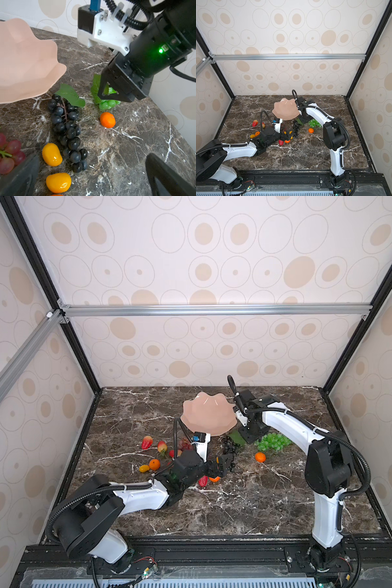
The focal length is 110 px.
Question: image from the wrist: is it up or down to get on the glossy pale pink faceted bowl seen at <4, 56>
Answer: up

Question: The glossy pale pink faceted bowl seen at <4, 56>: how far in front of the fingers, along the direction the hand points in centimeters?
Answer: 22.1

Question: State whether the glossy pale pink faceted bowl seen at <4, 56> appears left or right of the gripper.
Answer: left

